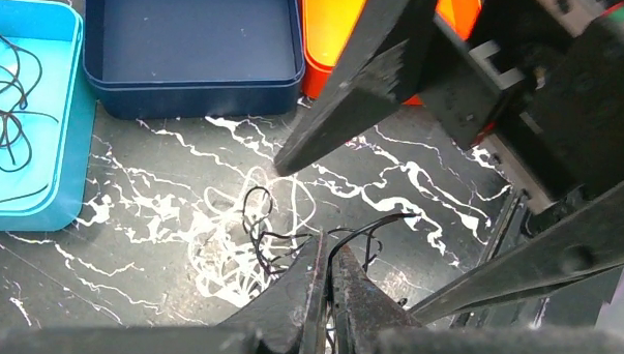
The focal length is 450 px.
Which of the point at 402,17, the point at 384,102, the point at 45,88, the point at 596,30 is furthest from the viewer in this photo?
the point at 45,88

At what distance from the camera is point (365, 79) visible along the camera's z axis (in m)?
0.17

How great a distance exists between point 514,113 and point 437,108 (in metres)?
0.03

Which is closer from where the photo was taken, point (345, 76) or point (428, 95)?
point (345, 76)

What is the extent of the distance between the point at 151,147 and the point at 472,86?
320 millimetres

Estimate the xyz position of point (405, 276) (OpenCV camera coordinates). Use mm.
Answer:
(87, 93, 408)

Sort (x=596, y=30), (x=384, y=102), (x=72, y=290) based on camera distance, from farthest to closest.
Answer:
1. (x=72, y=290)
2. (x=384, y=102)
3. (x=596, y=30)

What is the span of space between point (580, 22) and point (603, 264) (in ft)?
0.23

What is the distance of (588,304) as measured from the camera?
0.42 meters

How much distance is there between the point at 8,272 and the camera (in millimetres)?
366

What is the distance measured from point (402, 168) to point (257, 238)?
0.521ft

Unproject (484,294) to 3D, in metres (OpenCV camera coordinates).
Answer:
(0.057, 0.039, 0.144)

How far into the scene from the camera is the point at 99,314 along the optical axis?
1.194 ft

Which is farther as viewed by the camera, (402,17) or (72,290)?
(72,290)

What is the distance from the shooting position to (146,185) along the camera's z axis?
0.40 meters

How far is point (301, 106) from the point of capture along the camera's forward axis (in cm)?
45.2

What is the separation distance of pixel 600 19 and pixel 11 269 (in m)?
0.42

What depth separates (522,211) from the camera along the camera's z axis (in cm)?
44.7

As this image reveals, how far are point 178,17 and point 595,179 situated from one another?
429 millimetres

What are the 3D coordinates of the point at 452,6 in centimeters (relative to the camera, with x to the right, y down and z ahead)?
(16.4, -19.8, 51.7)

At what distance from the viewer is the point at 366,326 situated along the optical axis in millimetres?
74

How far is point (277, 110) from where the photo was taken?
1.431 feet

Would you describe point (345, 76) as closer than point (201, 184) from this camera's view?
Yes
